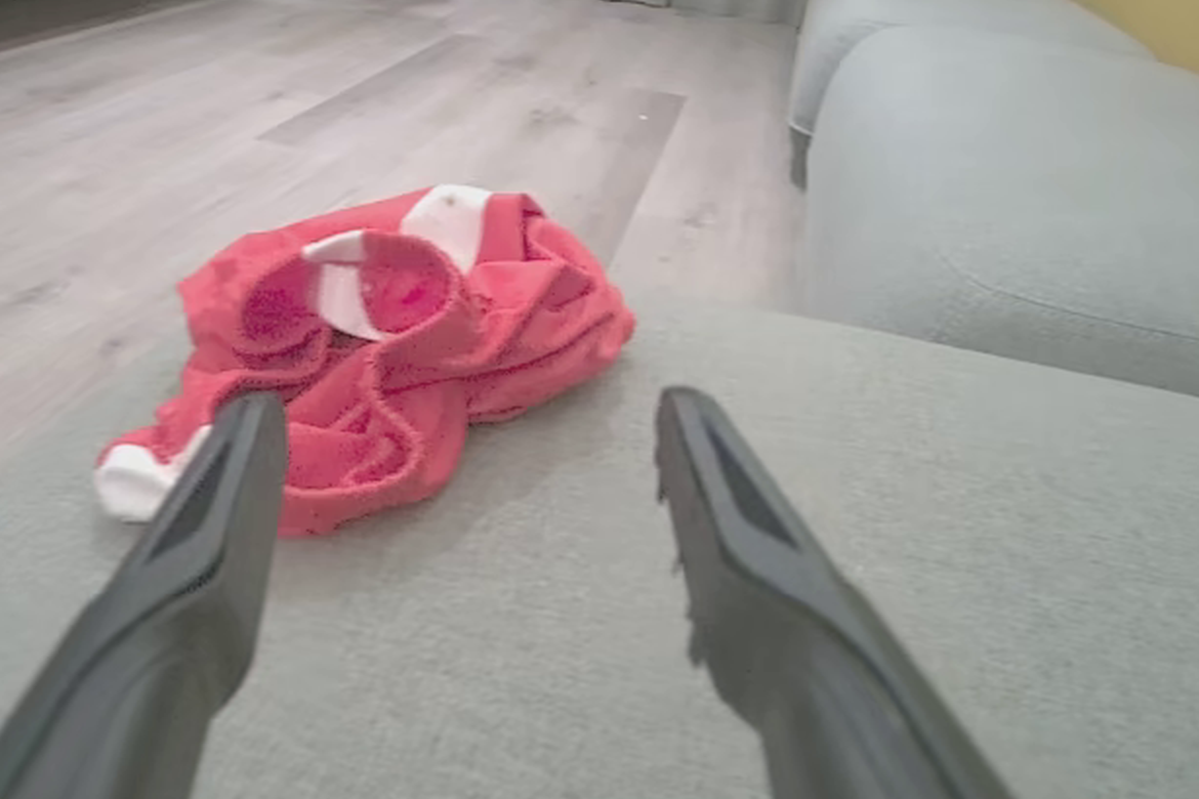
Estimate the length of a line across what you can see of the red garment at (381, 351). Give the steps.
True size ≈ 18.2 cm
Edges: (121, 438), (603, 277)
Apparent size = sqrt((603 - 121)^2 + (438 - 277)^2) = 508 px
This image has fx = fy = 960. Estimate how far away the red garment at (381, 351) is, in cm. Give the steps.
Depth = focal length * true size / apparent size = 960 * 18.2 / 508 = 34.4 cm
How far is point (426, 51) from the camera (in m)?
2.58
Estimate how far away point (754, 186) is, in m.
1.83
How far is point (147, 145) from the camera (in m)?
1.71
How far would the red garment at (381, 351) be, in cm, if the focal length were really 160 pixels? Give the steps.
Depth = focal length * true size / apparent size = 160 * 18.2 / 508 = 5.7 cm
